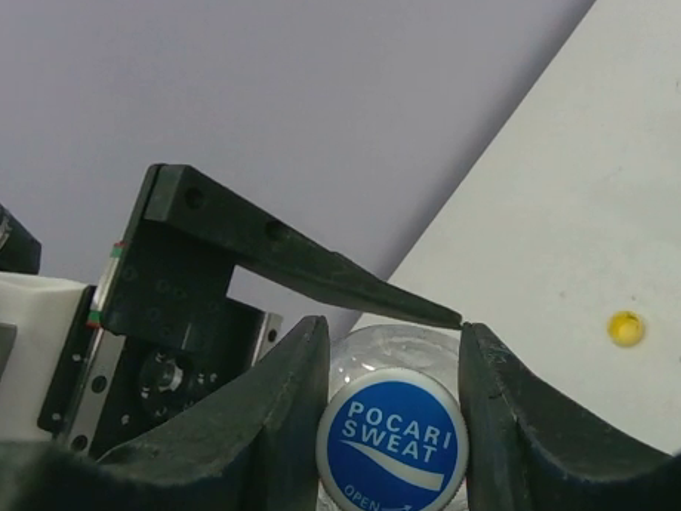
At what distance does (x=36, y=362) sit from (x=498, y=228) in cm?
59.0

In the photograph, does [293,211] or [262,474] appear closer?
[262,474]

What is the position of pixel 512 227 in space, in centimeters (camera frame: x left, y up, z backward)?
(-19.6, 3.2, -71.0)

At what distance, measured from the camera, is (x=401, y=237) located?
2.627ft

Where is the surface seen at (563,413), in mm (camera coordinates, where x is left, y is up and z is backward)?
(-31, -22, -87)

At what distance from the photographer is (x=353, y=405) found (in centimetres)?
11.7

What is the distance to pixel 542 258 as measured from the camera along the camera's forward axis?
65.9 centimetres

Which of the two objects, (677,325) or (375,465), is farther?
(677,325)

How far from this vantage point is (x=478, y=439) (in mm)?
109

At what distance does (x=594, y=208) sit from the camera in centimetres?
64.8

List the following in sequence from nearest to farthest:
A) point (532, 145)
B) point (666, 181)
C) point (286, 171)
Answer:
point (666, 181), point (286, 171), point (532, 145)

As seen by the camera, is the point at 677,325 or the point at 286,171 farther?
the point at 286,171

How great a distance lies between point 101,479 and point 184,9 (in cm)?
60.9

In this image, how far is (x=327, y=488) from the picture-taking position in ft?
0.377

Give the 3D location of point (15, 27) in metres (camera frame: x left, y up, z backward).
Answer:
(0.256, 0.181, -0.534)

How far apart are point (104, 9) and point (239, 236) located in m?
0.412

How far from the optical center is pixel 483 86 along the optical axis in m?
0.790

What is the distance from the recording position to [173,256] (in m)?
0.236

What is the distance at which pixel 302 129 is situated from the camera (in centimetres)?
68.7

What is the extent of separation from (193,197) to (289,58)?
45.8cm

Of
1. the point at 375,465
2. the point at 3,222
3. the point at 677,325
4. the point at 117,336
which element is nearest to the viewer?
the point at 375,465

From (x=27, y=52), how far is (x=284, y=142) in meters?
0.244

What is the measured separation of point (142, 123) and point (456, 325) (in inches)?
17.55
